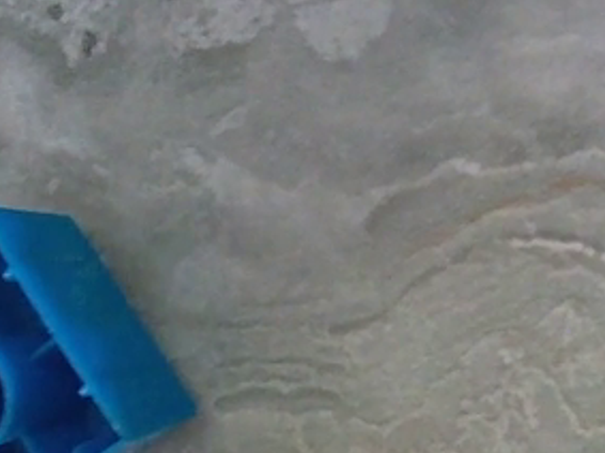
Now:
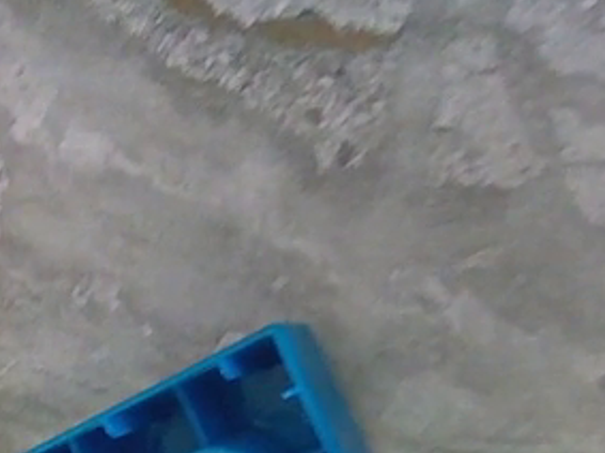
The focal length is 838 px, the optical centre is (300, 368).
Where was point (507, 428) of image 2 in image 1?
[285, 289]
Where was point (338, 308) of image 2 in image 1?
[109, 199]
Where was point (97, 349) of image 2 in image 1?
out of view
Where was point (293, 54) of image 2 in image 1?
out of view
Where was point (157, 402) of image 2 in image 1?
out of view
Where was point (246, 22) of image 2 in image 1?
out of view
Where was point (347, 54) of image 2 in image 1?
out of view
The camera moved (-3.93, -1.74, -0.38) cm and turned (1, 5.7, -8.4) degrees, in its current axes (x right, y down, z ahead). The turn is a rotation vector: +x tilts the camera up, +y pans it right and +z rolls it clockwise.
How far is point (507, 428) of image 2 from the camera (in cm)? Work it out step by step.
In image 1: (285, 289)
Lens distortion: small
Corrected for the turn = (285, 289) rotated by (-1, -5.7, 8.4) degrees = (212, 296)
Shift in x = 212 - 507 = -295 px
Pixels from centre = 212 - 300 = -88 px
Depth = (focal length * move right - pixels from centre * move ahead) / shift = (838 * (-3.93) - (-88) * (-0.38)) / (-295) = (-3293.34 - 33.44) / (-295) = -3326.78 / (-295) = 11.3 cm
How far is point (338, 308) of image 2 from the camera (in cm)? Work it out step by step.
In image 1: (109, 199)
Lens distortion: small
Corrected for the turn = (109, 199) rotated by (-1, -5.7, 8.4) degrees = (47, 177)
Shift in x = 47 - 338 = -291 px
Pixels from centre = 47 - 300 = -253 px
Depth = (focal length * move right - pixels from centre * move ahead) / shift = (838 * (-3.93) - (-253) * (-0.38)) / (-291) = (-3293.34 - 96.14) / (-291) = -3389.48 / (-291) = 11.6 cm
